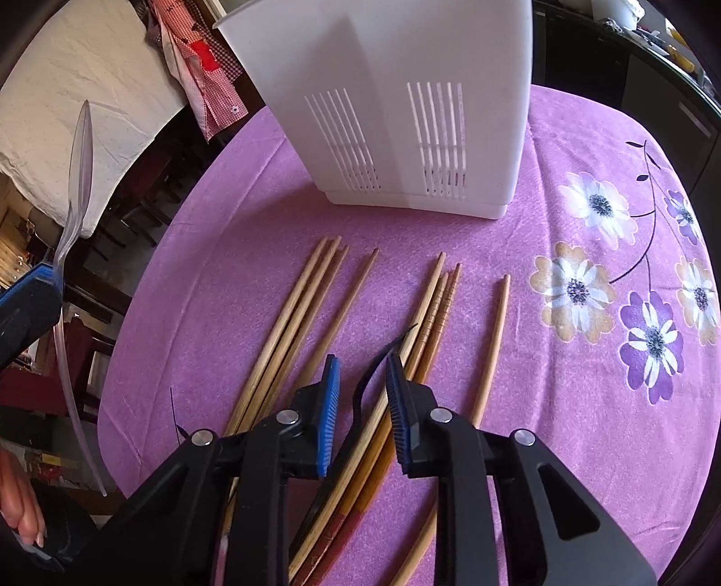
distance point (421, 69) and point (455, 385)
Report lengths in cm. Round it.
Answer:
Looks like 15 centimeters.
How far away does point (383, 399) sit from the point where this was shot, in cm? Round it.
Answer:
The camera is 14 centimeters from point (383, 399).
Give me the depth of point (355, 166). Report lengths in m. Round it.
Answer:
The camera is 0.16 meters from point (355, 166).
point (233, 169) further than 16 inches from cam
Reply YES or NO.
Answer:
NO
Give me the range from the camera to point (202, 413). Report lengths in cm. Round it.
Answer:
I'd say 16 centimeters.
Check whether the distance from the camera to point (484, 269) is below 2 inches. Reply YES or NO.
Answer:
NO
